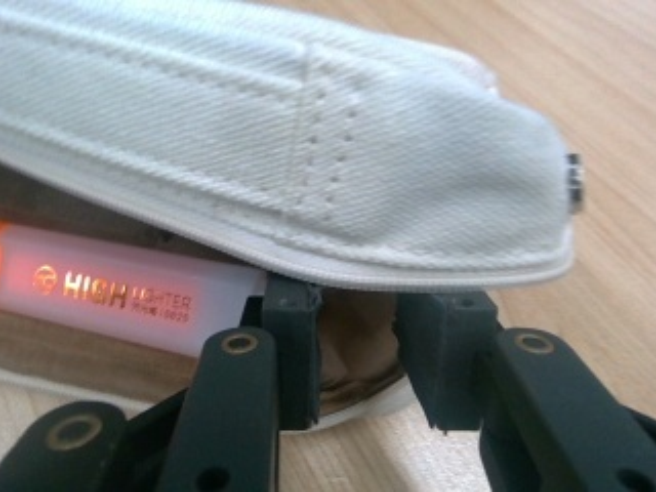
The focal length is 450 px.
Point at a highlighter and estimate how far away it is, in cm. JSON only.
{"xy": [158, 300], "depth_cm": 11.4}
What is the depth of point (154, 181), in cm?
8.4
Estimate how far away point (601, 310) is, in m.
0.141
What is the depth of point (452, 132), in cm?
7.7
